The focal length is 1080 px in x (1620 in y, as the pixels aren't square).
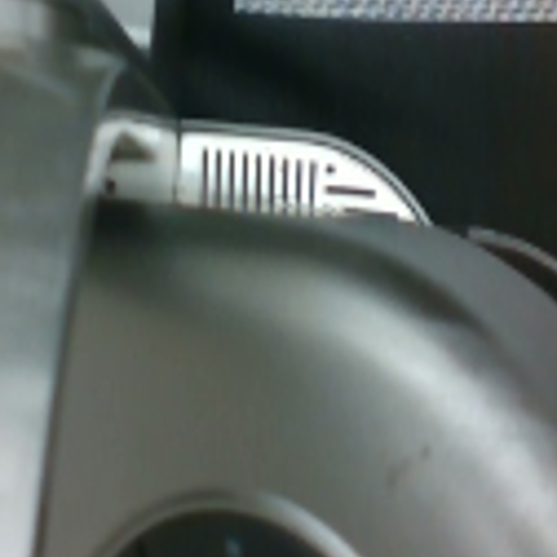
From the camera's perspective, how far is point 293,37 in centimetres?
47.3

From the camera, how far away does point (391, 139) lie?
475mm

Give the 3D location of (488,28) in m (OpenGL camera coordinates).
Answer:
(0.090, 0.072, -0.475)

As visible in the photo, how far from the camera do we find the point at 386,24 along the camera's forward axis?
0.474 m

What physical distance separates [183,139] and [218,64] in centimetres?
3.3

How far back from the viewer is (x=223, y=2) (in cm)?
47.1

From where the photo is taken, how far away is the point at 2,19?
0.207 meters

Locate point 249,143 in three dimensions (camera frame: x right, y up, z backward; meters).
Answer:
(-0.012, 0.038, -0.453)

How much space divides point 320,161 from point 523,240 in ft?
0.301

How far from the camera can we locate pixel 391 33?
474 millimetres

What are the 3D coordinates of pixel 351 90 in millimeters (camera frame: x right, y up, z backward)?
(32, 55, -474)

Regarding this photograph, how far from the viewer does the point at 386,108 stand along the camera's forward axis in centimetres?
47.5

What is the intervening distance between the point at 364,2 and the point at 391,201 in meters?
0.064

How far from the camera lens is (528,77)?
1.562ft

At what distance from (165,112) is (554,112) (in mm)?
176

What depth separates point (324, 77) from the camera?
1.553 ft
